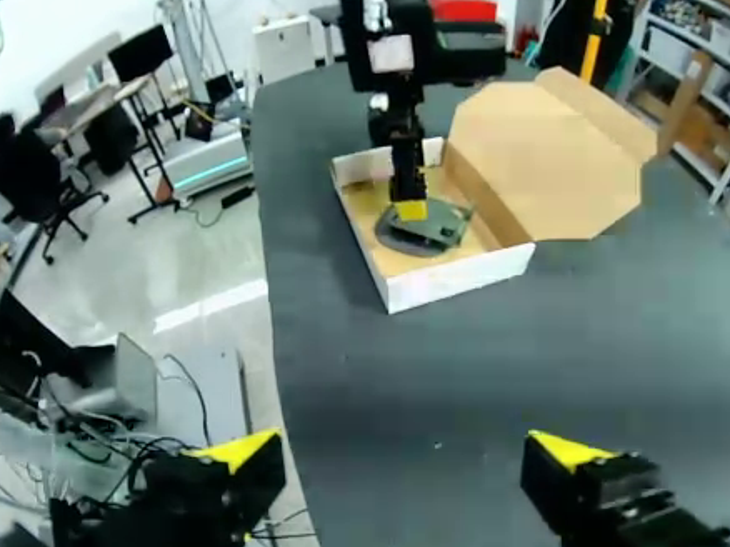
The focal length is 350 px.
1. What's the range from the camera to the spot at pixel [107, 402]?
About 29.6 inches.
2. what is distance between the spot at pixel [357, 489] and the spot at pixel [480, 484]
About 3.5 inches.
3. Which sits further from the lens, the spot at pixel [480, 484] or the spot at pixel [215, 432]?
The spot at pixel [215, 432].
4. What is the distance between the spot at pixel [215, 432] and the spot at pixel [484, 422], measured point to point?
About 35.4 inches.
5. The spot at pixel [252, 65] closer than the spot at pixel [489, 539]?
No.
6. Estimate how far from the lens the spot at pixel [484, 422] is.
About 9.2 inches.
